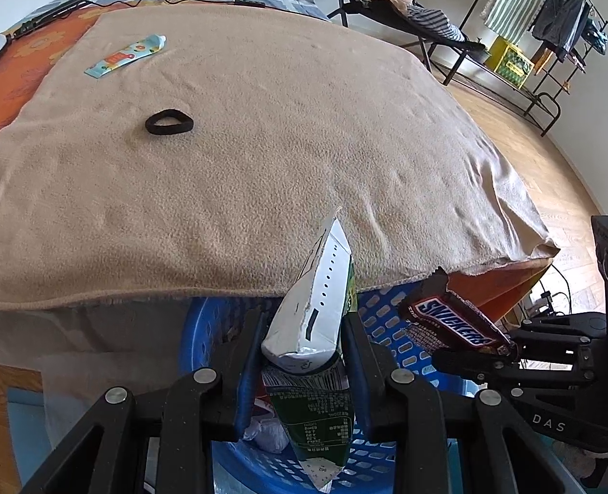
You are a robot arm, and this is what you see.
[request] What's the range from the camera to the spot at pixel column 495, row 84, in inches? Roughly is fine.
[reply] 76 inches
[request] Depth to the spot at pixel column 108, row 103, please. Measure in inches. Roughly is fine.
[reply] 8 inches
[request] Which one is more distant from the lens: the spot at pixel column 272, row 104 or the spot at pixel column 321, row 472?
[reply] The spot at pixel column 272, row 104
[request] Tell me the distance from the viewpoint to the spot at pixel column 475, row 219. Measure in inches. Roughly is fine.
[reply] 11 inches
[request] How far apart, point to point, are the spot at pixel column 475, row 219 and the spot at pixel column 108, row 103, in inches? Roughly is fine.
[reply] 15 inches
[request] Which has the lower depth value, the spot at pixel column 189, row 85 or the spot at pixel column 73, row 398?
[reply] The spot at pixel column 189, row 85
